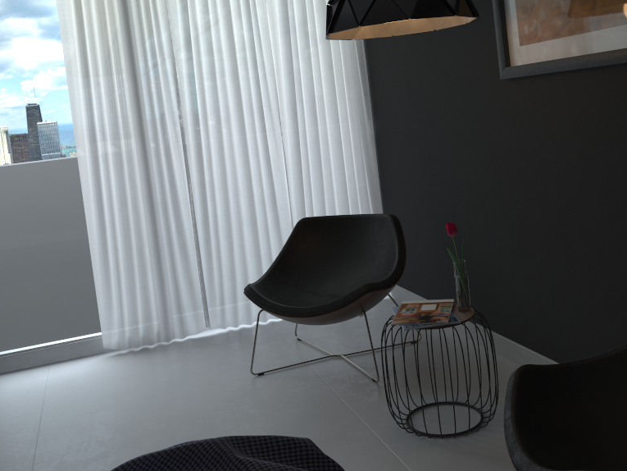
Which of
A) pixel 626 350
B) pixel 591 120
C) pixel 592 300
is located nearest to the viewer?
pixel 626 350

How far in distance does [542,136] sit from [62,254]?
2854 millimetres

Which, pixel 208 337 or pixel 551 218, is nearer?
pixel 551 218

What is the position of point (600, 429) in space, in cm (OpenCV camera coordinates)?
(81, 54, 209)

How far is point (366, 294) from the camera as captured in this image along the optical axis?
11.1ft

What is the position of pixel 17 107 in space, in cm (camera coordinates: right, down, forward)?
(-171, -74, 417)

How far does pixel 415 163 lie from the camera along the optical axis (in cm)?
419

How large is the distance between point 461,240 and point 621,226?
1.25m

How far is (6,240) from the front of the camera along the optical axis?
13.9 ft

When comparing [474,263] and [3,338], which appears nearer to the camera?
[474,263]

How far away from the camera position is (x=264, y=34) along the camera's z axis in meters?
4.40

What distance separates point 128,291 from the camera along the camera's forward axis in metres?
4.38

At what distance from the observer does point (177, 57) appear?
4.26 metres

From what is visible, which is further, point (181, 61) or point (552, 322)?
point (181, 61)

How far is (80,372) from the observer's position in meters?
4.14

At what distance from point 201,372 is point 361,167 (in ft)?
5.40

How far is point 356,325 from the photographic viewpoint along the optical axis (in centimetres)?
438

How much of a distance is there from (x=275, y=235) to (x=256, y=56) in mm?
1120

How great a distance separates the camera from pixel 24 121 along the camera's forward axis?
4.19 m

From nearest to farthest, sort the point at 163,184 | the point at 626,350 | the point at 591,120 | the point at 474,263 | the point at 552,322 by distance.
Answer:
1. the point at 626,350
2. the point at 591,120
3. the point at 552,322
4. the point at 474,263
5. the point at 163,184

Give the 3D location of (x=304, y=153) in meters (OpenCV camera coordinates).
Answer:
(-0.06, -0.52, 4.59)

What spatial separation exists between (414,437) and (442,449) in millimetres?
149

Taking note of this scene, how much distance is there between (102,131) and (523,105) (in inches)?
95.2
